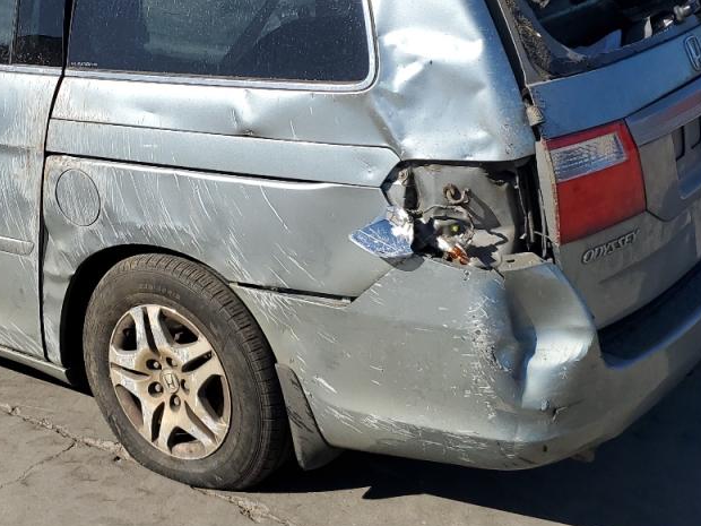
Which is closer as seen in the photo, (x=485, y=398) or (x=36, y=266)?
(x=485, y=398)

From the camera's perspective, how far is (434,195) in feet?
9.67

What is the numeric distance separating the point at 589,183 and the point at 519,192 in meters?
0.19

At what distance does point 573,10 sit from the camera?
11.1ft

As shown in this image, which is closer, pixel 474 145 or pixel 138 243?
pixel 474 145

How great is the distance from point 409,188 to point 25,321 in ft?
4.95

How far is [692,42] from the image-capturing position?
359 cm

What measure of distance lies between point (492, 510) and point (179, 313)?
3.52ft

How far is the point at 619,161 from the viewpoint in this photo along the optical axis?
3.07 m

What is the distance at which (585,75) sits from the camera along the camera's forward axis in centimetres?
304

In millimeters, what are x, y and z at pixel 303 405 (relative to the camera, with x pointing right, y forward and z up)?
(-130, 3309, -388)

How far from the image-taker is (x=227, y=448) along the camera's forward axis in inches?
138

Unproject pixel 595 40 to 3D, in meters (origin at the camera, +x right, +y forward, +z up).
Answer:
(0.66, 3.32, 0.61)

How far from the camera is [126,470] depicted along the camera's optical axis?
378 centimetres

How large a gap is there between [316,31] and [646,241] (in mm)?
1025

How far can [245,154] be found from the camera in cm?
316

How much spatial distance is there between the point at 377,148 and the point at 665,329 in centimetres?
97

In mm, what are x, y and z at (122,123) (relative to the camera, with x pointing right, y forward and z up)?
(-651, 3366, 397)

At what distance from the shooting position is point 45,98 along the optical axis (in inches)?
139

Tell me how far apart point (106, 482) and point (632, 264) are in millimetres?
1704

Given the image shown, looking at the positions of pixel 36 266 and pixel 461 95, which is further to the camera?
pixel 36 266
